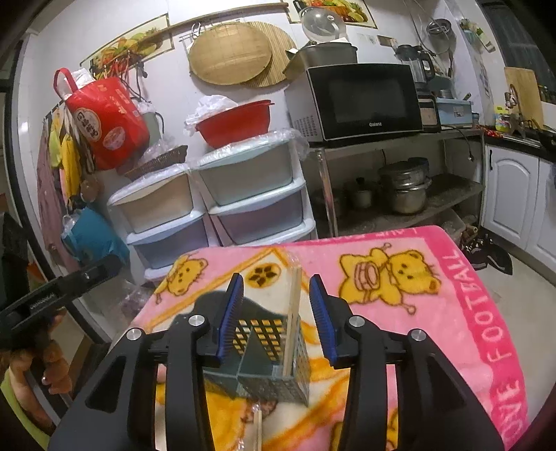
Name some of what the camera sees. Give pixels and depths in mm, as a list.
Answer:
- perforated utensil caddy [264,364]: 248 mm
- blanket-covered counter [434,295]: 292 mm

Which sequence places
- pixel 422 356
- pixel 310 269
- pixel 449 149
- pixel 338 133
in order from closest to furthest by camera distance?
pixel 422 356, pixel 310 269, pixel 338 133, pixel 449 149

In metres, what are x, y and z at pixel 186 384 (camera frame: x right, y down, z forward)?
(-0.027, 0.048, 0.048)

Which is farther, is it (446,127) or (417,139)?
(446,127)

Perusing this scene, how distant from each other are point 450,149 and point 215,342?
5.606 feet

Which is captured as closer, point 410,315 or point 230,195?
point 410,315

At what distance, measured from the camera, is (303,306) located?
38.3 centimetres

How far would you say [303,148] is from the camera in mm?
676

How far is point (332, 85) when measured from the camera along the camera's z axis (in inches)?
21.79

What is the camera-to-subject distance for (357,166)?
41.23 inches

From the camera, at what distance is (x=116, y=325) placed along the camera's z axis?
1.086 metres

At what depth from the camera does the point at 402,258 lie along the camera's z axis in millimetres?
413

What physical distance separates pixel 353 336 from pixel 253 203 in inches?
24.15

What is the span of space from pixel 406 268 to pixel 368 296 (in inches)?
4.47

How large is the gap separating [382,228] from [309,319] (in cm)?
60.6

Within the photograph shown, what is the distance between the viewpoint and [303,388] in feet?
0.627

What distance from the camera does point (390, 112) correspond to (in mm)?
572

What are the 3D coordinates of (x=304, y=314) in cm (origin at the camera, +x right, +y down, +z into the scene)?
(5.2, 15.7, 36.1)
